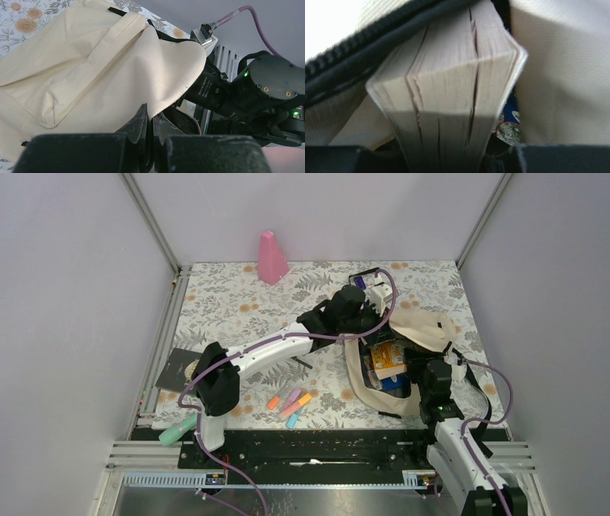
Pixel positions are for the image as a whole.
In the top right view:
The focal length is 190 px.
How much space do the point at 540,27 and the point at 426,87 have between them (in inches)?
2.46

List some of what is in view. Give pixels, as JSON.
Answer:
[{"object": "zipper", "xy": [328, 78]}, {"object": "blue book", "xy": [511, 112]}]

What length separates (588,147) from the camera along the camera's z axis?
1.39 inches

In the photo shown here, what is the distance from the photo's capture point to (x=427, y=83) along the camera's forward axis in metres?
0.069

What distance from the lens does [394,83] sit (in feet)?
0.216

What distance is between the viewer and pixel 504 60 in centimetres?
6.3

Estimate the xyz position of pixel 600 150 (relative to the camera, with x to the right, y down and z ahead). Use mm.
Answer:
(26, 12, 34)

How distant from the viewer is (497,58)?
2.47 inches

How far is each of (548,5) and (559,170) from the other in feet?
0.258

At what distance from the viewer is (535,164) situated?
3.2 centimetres

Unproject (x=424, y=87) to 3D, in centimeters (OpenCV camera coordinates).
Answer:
(-1.2, 0.0, 6.9)

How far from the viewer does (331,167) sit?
31 mm

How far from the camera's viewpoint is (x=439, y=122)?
3.02 inches

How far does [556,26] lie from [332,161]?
9.9cm
